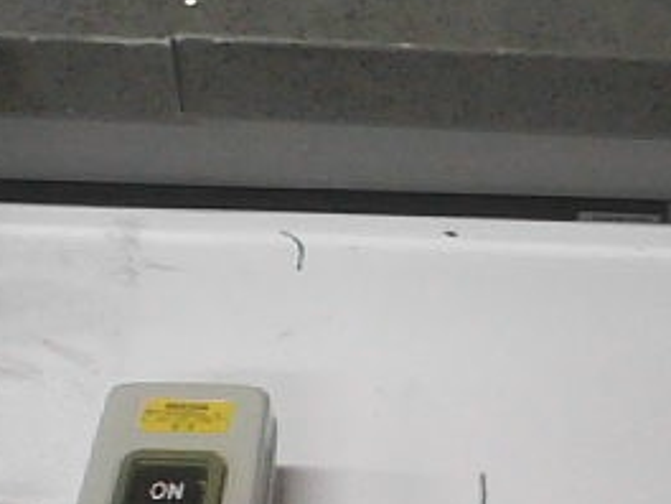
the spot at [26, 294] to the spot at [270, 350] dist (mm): 109
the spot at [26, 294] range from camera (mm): 538
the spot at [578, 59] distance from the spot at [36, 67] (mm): 221
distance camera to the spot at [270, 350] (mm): 510
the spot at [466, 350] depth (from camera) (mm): 507
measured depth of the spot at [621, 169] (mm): 549
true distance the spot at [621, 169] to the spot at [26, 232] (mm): 266
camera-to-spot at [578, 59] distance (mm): 499
